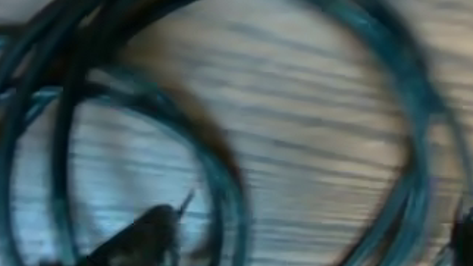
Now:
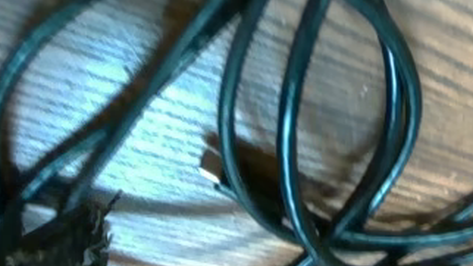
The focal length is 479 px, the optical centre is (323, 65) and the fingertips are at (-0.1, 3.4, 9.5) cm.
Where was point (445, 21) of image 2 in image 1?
[244, 104]
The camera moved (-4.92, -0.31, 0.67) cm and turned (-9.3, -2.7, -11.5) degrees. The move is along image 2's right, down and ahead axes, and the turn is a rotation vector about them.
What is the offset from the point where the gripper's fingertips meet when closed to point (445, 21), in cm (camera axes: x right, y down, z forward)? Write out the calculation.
Match in image 1: (244, 104)
Lens distortion: small
With the camera's turn undone = (244, 104) rotated by (9.3, 2.7, 11.5) degrees = (268, 12)
Parallax in x = 268 - 445 = -177 px
Pixels from centre = 268 - 323 = -55 px
Depth = (focal length · move right - pixels from centre · move ahead) / parallax = (479 · (-4.92) - (-55) · 0.67) / (-177) = (-2356.68 - (-36.85)) / (-177) = -2319.83 / (-177) = 13.1 cm
Right of the camera = (x - centre x) · depth / focal length = (445 - 323) · 13.1 / 479 = 3.3 cm
Down from the camera = (y - centre y) · depth / focal length = (21 - 65) · 13.1 / 479 = -1.2 cm
Offset = (right, down, depth) - fingertips = (3.3, -1.2, 13.1) - (-0.1, 3.4, 9.5) = (3.4, -4.6, 3.6) cm
Would the fingertips close on that exact spot? no
